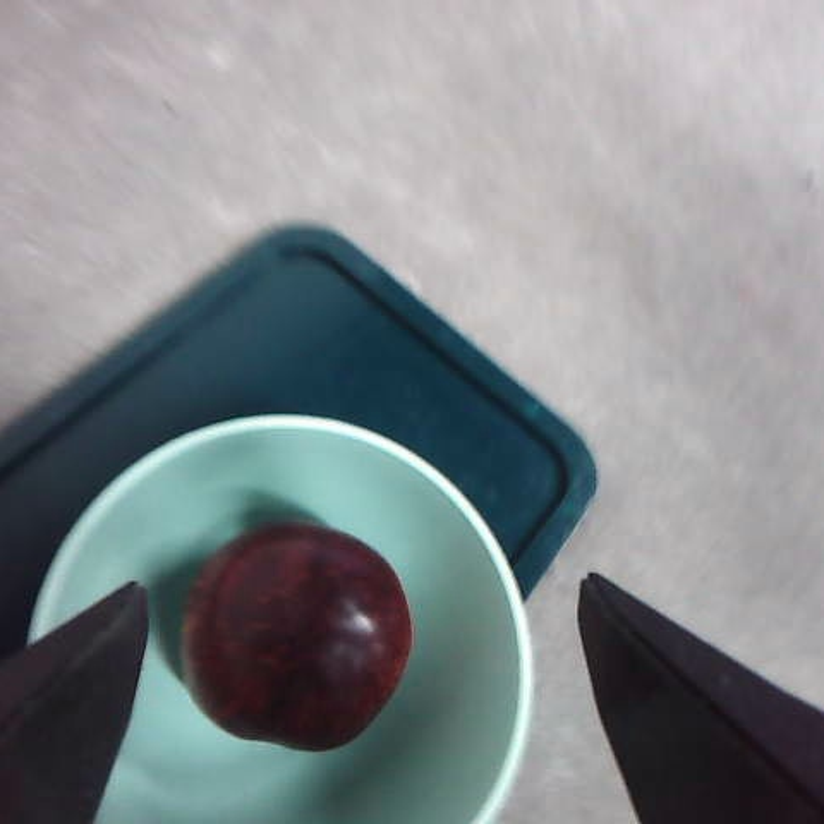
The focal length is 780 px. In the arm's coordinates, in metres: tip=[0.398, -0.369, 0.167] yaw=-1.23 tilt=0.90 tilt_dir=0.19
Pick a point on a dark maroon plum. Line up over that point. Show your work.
Dark maroon plum: pixel (299, 634)
Spot straight below the gripper: (312, 696)
Offset right in the image ≈ -0.004 m
Offset up in the image ≈ 0.013 m
Image right, in the arm's axes = (cos(yaw), sin(yaw)) = (cos(-1.23), sin(-1.23)) = (0.334, -0.942)
Image up, in the arm's axes = (-sin(yaw), cos(yaw)) = (0.942, 0.334)
Move = offset right × image right + offset up × image up = -0.004 × (0.334, -0.942) + 0.013 × (0.942, 0.334) = (0.011, 0.008) m
Goal = tip + move = (0.398, -0.369) + (0.011, 0.008) = (0.409, -0.361) m
Distance to move = √(0.011² + 0.008²) = 0.014 m
Lined up before the move (within 0.02 m)? 0.014 < 0.02, so yes
